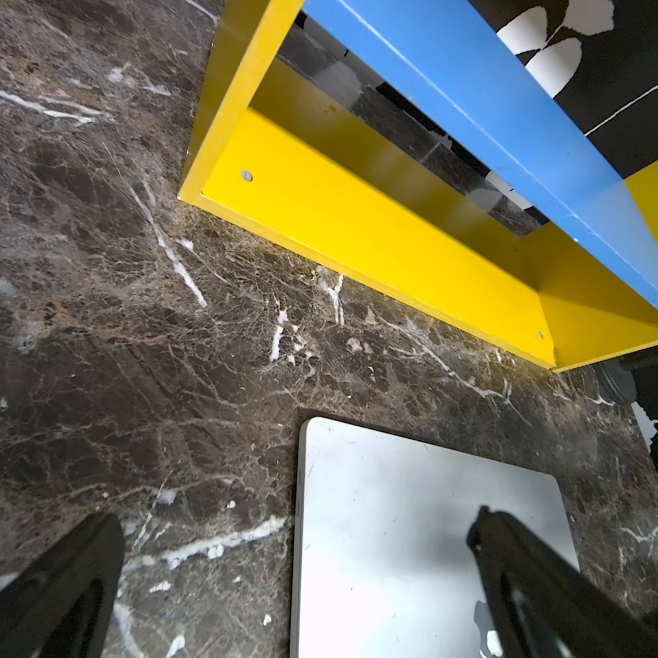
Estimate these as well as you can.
Compared with the fingertips, the lid at 384,513 sits off to the side by 5.5 cm right.
In the gripper's forward direction, the gap from the tips to the lid at 384,513 measures 9.4 cm.
